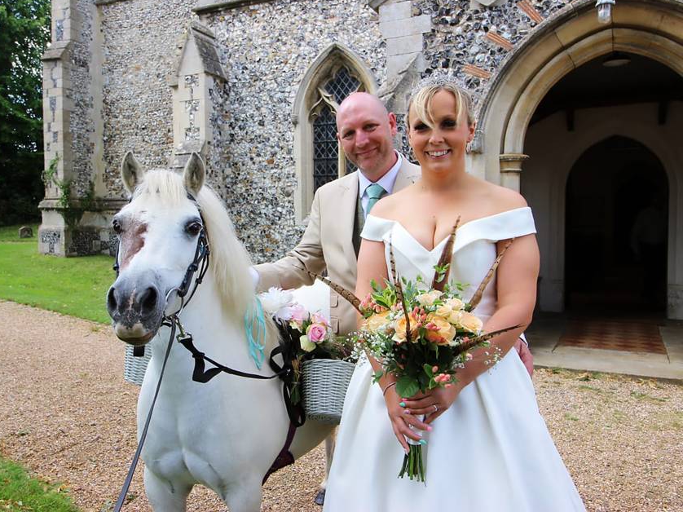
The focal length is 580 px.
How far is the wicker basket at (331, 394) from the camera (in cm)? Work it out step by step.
Endpoints: (329, 359), (329, 421)
True span: about 26.3 cm
Apparent span = 421 - 359 = 62 px
Distance = focal length * true span / apparent span = 580 * 26.3 / 62 = 246.0 cm
